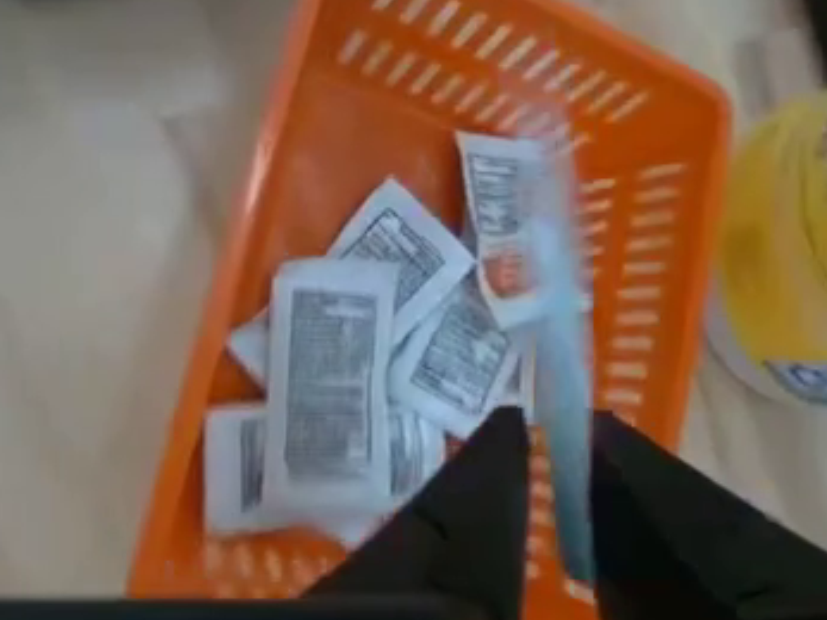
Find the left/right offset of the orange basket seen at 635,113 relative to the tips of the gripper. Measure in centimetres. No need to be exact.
right 3

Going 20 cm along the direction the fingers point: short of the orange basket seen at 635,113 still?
No.

